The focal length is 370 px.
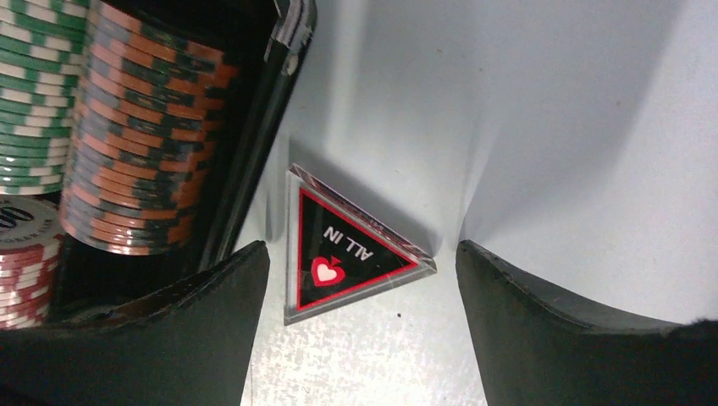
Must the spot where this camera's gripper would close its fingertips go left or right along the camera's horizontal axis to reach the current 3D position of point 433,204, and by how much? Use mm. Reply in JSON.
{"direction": "right", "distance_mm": 29}

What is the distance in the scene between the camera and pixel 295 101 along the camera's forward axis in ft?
0.44

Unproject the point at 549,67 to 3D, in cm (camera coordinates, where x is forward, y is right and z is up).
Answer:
(12.5, 6.5, 4.7)

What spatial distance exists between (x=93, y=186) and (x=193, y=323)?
0.167ft

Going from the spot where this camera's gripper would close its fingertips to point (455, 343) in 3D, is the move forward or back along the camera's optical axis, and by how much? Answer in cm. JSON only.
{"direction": "forward", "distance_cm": 1.9}

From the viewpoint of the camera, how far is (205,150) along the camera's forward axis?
0.349 feet

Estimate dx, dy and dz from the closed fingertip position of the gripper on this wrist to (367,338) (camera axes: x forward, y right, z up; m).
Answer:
(0.021, 0.003, -0.045)

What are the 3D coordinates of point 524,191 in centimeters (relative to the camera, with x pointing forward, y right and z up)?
(14.1, 6.3, 0.5)

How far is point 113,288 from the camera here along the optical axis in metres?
0.15

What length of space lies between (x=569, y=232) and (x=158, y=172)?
149mm

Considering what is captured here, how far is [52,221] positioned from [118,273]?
0.101 ft

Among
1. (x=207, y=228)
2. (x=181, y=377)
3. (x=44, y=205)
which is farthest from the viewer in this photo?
(x=44, y=205)

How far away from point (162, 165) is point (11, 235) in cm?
7.1

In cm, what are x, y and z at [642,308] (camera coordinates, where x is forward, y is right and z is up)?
(15.6, 12.1, -4.5)

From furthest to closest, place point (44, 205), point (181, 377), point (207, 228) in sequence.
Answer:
point (44, 205), point (207, 228), point (181, 377)

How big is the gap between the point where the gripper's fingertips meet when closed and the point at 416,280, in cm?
2.9

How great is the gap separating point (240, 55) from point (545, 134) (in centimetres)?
10.7

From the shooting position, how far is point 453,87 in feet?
0.42

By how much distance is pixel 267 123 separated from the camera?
107mm

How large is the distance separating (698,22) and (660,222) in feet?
0.23

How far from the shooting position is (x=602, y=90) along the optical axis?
0.13 m

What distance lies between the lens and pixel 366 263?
0.15 m

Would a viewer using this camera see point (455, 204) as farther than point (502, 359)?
Yes

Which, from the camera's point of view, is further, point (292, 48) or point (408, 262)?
point (408, 262)

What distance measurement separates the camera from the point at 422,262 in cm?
15.0

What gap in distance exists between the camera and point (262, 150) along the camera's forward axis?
4.42 inches
